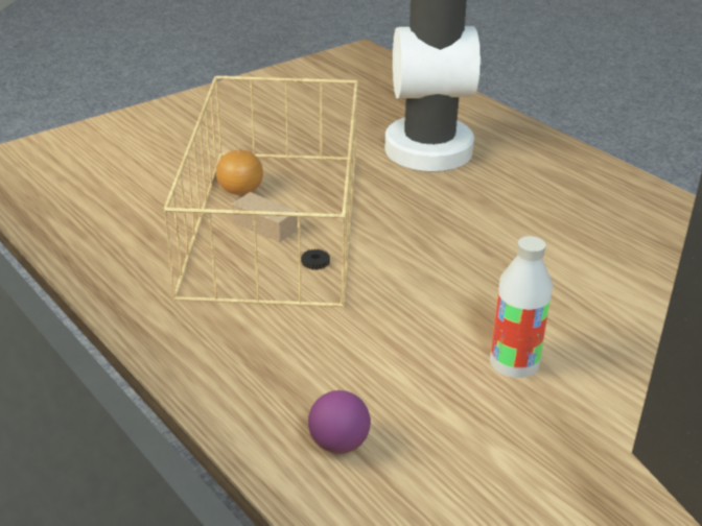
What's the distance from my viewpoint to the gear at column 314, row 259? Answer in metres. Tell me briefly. Depth: 1.34 metres.
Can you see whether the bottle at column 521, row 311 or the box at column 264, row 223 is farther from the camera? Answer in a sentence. My answer is the box.
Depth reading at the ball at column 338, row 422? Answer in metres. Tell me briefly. Approximately 1.01 metres.
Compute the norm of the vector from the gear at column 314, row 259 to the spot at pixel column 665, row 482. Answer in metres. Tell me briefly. Somewhere around 0.61 metres.
